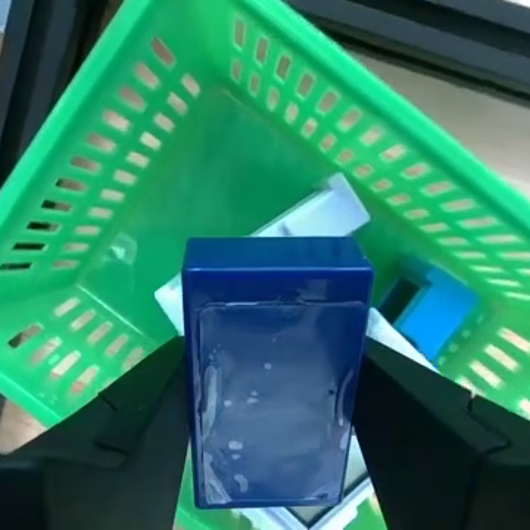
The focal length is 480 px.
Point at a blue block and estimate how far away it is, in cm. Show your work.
Location: (276, 289)
Edges: (190, 372), (357, 372)
Size in pixels = 357 − 190 = 167 px
Physical size ≈ 3.0 cm
Distance from the camera = focal length × physical size ÷ size in pixels = 480 × 3.0 ÷ 167 = 8.6 cm
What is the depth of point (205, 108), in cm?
15.5
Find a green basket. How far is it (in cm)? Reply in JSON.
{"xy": [220, 108], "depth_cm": 15.6}
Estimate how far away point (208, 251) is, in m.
0.085
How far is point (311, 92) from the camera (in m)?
0.118
